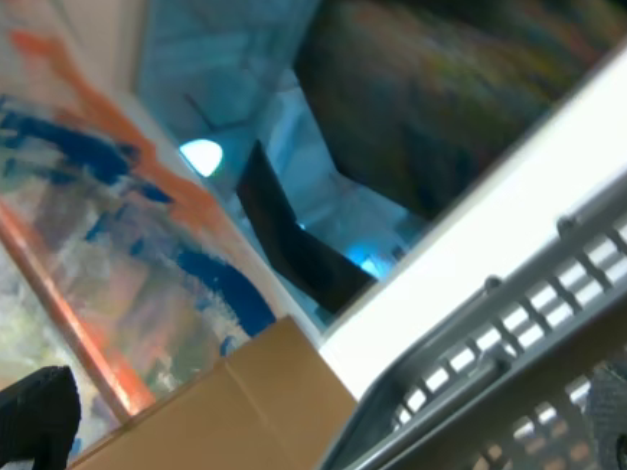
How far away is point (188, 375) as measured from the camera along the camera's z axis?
102.0cm

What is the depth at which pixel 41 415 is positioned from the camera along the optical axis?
84mm

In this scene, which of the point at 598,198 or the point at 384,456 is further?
the point at 598,198

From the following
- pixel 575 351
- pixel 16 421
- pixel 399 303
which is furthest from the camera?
pixel 399 303

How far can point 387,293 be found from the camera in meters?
0.931

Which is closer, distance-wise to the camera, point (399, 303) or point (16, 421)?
point (16, 421)

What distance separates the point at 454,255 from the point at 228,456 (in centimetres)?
62.6

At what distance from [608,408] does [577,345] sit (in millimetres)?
156

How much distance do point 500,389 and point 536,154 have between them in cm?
47.2

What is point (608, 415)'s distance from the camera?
80 mm

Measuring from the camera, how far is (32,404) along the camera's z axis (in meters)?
0.083

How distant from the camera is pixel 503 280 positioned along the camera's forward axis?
48.7 centimetres

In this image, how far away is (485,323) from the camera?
49.0 centimetres

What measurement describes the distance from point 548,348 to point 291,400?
3.111 feet

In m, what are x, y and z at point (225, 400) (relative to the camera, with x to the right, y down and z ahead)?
(-0.192, 0.363, 1.036)

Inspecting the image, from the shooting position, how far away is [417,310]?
0.892m

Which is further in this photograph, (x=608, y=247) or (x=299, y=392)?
(x=299, y=392)

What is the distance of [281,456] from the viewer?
1016mm

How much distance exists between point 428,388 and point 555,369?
11.78 inches

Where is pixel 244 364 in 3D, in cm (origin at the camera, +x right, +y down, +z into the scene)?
(-15.9, 30.0, 109.7)

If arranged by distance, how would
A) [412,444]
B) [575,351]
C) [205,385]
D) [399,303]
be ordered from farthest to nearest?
[205,385] > [399,303] > [412,444] > [575,351]

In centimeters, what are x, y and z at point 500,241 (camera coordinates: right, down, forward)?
(28.8, 1.0, 70.4)

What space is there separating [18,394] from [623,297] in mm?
229
